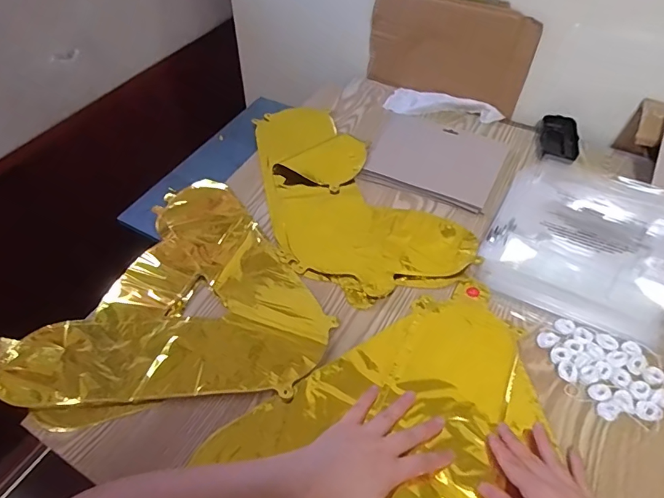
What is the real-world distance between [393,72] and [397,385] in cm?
61.6

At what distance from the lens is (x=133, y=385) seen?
50.3 cm

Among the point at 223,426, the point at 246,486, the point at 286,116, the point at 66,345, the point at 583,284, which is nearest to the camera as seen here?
the point at 246,486

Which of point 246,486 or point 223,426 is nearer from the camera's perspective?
point 246,486

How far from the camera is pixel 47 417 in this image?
47.5 centimetres

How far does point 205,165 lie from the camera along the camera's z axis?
82.0cm

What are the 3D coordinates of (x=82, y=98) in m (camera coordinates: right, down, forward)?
(-0.557, -0.335, 0.979)

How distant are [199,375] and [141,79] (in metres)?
0.778

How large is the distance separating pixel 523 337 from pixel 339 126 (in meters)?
0.470

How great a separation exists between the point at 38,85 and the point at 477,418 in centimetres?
94.3

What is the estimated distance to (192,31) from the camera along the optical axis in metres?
1.154

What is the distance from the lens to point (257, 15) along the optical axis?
1125 millimetres

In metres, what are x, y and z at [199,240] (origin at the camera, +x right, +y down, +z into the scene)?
(-0.190, -0.013, 0.643)

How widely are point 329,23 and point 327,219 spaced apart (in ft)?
2.821

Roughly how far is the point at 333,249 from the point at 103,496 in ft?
1.263

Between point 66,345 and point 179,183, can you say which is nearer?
point 66,345

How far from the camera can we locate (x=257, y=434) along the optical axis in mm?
476

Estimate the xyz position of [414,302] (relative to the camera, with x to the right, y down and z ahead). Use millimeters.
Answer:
(101, 67, 583)

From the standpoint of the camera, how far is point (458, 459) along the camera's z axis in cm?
46.6

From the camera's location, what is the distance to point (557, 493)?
1.350ft

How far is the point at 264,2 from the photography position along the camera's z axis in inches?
44.18

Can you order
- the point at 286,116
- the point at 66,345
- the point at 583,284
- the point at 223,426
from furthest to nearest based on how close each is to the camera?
the point at 286,116, the point at 583,284, the point at 66,345, the point at 223,426

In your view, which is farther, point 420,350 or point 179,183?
point 179,183
